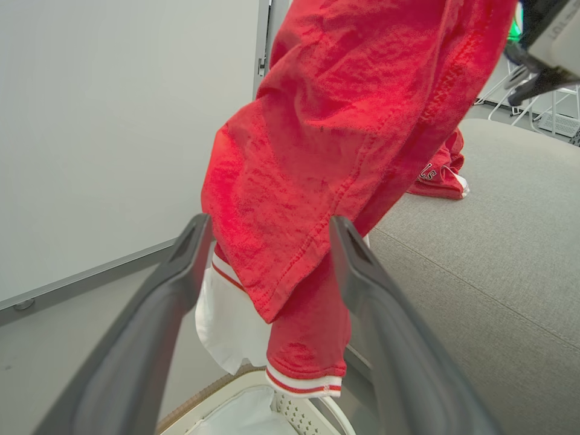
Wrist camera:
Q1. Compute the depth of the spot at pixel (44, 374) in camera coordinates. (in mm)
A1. 474

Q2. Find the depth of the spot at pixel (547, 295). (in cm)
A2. 35.9

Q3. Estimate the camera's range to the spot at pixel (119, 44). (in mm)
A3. 476

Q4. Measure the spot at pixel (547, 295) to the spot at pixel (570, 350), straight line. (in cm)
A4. 6.4

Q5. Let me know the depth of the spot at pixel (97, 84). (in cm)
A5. 47.9

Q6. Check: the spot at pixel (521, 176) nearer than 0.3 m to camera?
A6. Nope

